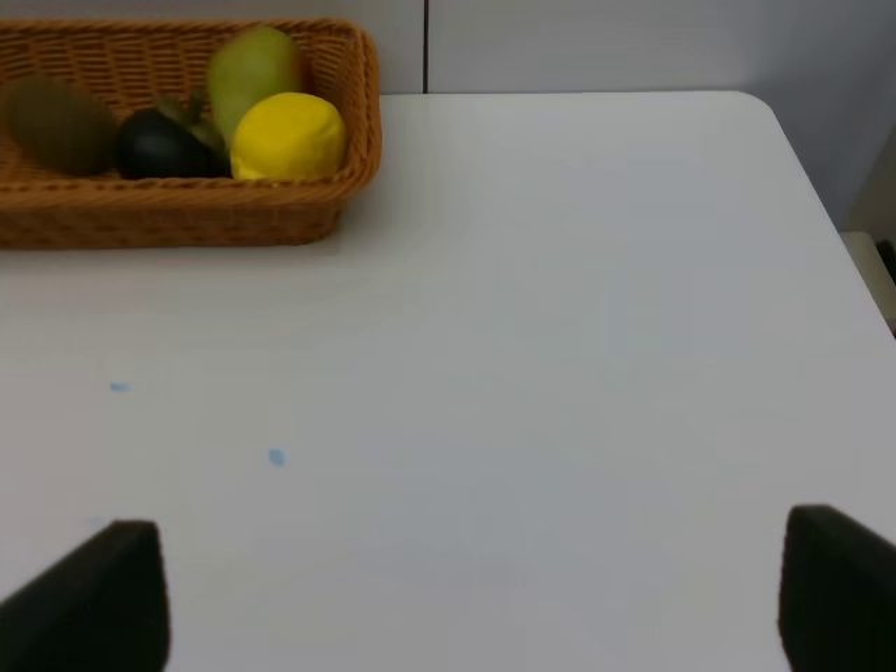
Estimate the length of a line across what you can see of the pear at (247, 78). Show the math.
Physical span ≈ 6.9 cm
Endpoints: (212, 105), (295, 43)
Apparent span = sqrt((295 - 212)^2 + (105 - 43)^2) = 104 px
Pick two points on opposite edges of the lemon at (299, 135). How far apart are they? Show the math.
Physical span ≈ 6.7 cm
Endpoints: (234, 135), (346, 135)
Apparent span = 346 - 234 = 112 px
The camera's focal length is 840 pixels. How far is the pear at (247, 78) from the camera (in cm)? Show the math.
Depth = focal length * physical span / apparent span = 840 * 6.9 / 104 = 55.7 cm
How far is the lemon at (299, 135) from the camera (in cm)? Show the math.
Depth = focal length * physical span / apparent span = 840 * 6.7 / 112 = 50.2 cm
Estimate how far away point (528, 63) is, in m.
0.662
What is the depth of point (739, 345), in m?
0.498
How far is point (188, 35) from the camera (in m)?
0.603
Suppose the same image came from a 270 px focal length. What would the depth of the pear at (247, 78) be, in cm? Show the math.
Depth = focal length * physical span / apparent span = 270 * 6.9 / 104 = 17.9 cm
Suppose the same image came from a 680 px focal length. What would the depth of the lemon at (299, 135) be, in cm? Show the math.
Depth = focal length * physical span / apparent span = 680 * 6.7 / 112 = 40.7 cm
